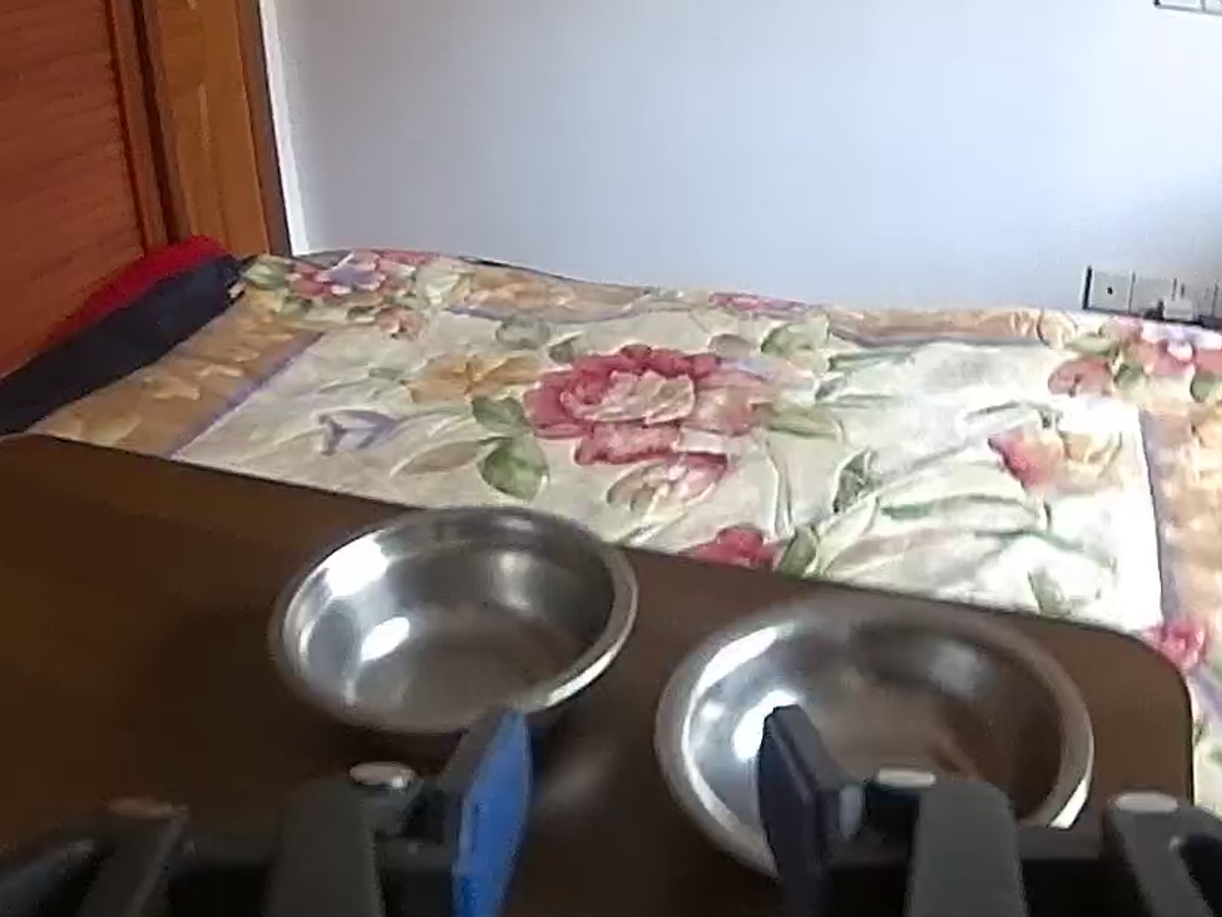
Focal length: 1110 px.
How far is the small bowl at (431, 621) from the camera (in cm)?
39.0
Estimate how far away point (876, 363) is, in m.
1.278
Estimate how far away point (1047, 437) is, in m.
1.095
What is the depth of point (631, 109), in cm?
211.8
